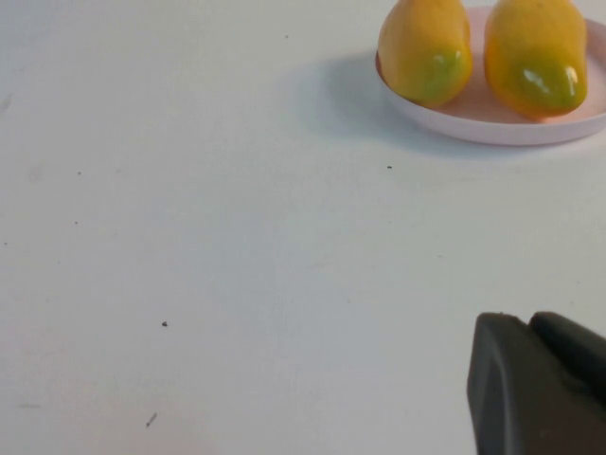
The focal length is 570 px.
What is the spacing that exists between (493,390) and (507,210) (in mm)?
246

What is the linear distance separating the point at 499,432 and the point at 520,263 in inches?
8.58

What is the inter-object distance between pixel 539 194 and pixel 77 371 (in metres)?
0.264

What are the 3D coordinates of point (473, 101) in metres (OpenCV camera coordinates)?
(0.120, -0.096, 0.400)

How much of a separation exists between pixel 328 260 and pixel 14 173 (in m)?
0.229

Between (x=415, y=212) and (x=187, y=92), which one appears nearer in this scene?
(x=415, y=212)

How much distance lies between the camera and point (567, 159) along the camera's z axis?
1.168ft

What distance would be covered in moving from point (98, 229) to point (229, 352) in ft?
0.414

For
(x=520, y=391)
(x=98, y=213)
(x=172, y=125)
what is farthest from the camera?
(x=172, y=125)

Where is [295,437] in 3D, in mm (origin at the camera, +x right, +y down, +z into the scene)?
(-2, 80, 233)

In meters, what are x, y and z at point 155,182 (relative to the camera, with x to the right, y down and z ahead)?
(-0.093, -0.037, 0.371)

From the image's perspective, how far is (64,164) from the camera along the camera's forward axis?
394 mm

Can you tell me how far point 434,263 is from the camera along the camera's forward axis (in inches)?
11.81

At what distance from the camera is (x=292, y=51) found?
49.8cm

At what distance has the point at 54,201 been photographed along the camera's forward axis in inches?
14.30

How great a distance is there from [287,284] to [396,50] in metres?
0.180

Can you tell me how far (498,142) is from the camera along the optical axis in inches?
14.37

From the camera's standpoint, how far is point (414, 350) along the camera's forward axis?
0.260 metres

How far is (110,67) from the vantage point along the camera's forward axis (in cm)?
50.0

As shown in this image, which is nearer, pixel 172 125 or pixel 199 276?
pixel 199 276

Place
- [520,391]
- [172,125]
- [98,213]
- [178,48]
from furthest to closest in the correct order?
[178,48]
[172,125]
[98,213]
[520,391]

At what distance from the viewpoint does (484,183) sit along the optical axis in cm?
34.5

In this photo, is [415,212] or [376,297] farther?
[415,212]
